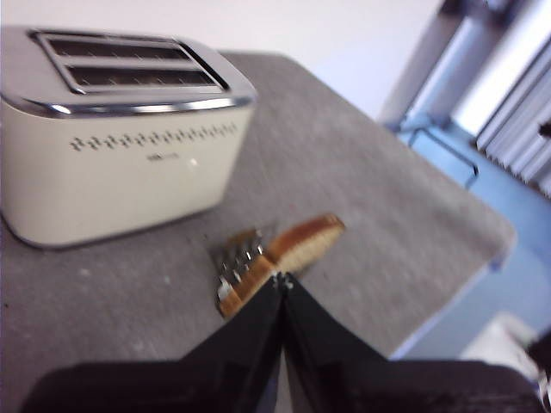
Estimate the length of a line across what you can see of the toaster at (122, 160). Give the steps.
Actual size ≈ 21.9 cm
Edges: (118, 234), (130, 34)
Size in the image = sqrt((130 - 118)^2 + (234 - 34)^2) = 200 px
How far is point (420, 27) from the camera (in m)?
1.58
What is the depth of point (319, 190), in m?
0.67
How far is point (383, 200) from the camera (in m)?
0.71
